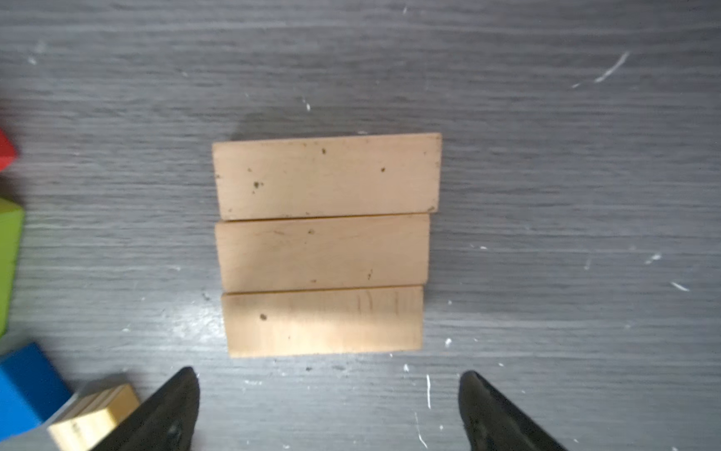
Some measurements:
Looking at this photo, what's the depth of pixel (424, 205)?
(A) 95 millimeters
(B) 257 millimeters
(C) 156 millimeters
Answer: (A)
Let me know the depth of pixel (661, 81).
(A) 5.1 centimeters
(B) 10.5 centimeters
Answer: (B)
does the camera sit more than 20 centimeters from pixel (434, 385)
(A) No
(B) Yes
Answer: (A)
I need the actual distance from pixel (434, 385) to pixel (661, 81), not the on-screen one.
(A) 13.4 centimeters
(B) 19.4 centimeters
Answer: (A)
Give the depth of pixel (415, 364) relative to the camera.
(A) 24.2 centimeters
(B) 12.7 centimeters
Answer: (B)
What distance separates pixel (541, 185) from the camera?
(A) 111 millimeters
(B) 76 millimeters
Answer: (A)
